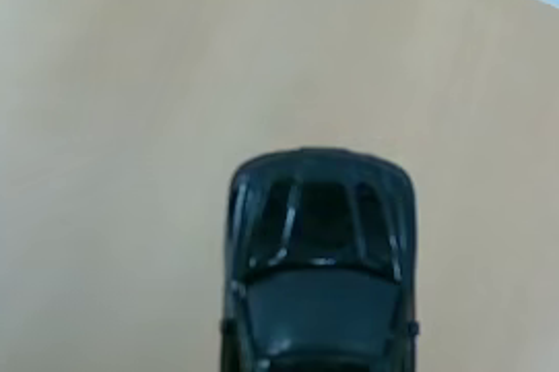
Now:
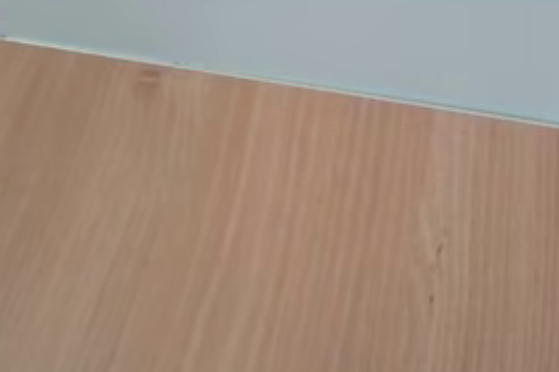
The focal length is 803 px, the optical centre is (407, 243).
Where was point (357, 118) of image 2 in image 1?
[536, 25]
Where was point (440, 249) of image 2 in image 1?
out of view
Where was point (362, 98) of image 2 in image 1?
[543, 2]
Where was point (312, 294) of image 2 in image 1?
[463, 211]
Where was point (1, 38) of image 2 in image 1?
out of view
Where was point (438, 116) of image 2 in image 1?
out of view
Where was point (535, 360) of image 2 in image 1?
out of view
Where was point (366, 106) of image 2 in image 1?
[546, 13]
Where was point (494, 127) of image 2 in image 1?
out of view
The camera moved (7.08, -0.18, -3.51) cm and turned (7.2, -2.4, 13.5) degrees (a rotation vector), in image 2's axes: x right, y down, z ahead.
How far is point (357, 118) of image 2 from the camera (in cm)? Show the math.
Same point in image 1: (536, 25)
Lens distortion: small
Without the rotation = (536, 25) rotated by (-7.2, 2.4, -13.5) degrees = (525, 101)
Shift in x = 525 - 357 = 168 px
Pixels from centre = 525 - 407 = 118 px
Depth = (focal length * move right - pixels from centre * move ahead) / shift = (803 * 7.08 - 118 * (-3.51)) / 168 = (5685.24 - (-414.18)) / 168 = 6099.42 / 168 = 36.3 cm
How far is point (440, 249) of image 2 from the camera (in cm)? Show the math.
Same point in image 1: out of view, so can't triangulate
Estimated depth ≈ 33.5 cm
